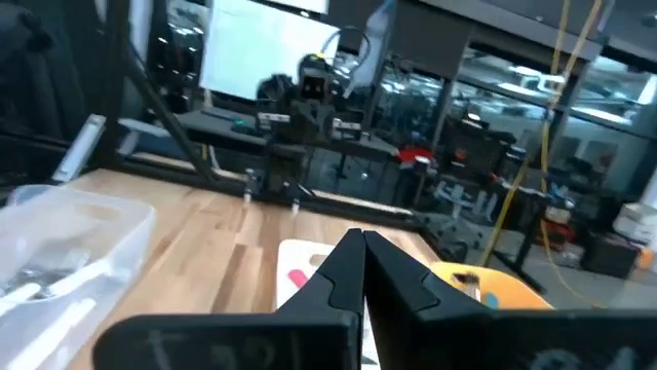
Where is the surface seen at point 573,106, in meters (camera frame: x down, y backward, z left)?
(-1.047, -4.329, -3.132)

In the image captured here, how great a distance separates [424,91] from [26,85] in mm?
3376

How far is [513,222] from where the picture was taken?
3.500 metres

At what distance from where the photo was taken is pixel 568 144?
4503 mm

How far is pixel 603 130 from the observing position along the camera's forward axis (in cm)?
445.7

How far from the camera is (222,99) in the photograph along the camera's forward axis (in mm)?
2835

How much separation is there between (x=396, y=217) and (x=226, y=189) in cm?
41.8

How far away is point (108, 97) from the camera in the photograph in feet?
2.125

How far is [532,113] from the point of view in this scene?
13.423ft

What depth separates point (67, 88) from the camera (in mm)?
2142

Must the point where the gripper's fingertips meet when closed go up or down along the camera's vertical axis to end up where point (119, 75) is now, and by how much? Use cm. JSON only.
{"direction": "up", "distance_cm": 23.3}

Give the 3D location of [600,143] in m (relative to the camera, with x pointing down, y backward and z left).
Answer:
(-0.584, -4.503, -3.624)

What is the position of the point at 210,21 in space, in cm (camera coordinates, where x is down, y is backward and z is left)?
(-133.3, -267.2, 100.0)

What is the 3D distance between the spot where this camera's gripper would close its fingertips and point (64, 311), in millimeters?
261

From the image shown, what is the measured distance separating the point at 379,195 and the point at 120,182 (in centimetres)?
341.4

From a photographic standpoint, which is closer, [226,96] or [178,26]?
[226,96]

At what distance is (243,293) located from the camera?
420mm

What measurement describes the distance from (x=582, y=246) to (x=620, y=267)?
1.324 feet

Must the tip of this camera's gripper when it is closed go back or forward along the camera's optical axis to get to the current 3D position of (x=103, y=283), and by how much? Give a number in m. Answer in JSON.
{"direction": "forward", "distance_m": 0.180}

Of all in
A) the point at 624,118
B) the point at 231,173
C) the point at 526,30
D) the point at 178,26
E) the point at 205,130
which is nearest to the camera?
the point at 231,173

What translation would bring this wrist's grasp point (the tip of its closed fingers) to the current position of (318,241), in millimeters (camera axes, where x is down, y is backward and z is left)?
(85, -519, 40)

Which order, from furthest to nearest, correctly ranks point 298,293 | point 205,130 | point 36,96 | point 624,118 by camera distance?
point 624,118 → point 36,96 → point 205,130 → point 298,293

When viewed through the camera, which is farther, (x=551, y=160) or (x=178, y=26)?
(x=551, y=160)

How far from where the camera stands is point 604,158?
455.0 cm

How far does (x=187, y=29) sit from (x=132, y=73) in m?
3.122

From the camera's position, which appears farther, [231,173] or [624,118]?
[624,118]

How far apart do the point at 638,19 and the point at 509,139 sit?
3.073 m
